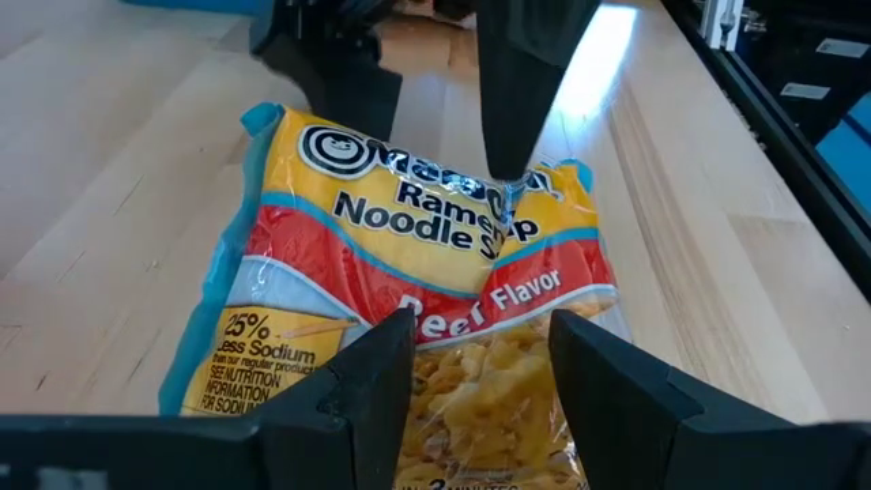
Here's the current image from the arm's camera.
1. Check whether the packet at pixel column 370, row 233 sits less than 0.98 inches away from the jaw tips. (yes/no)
No.
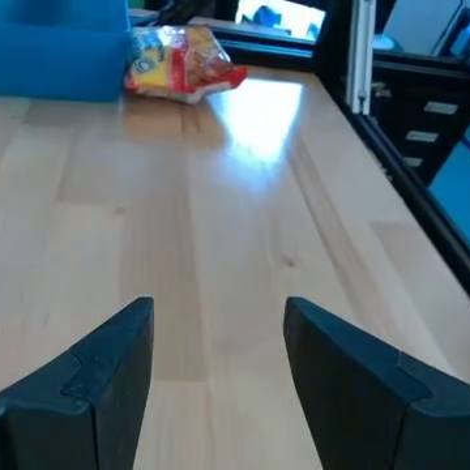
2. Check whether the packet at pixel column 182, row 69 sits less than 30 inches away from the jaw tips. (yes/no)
Yes.
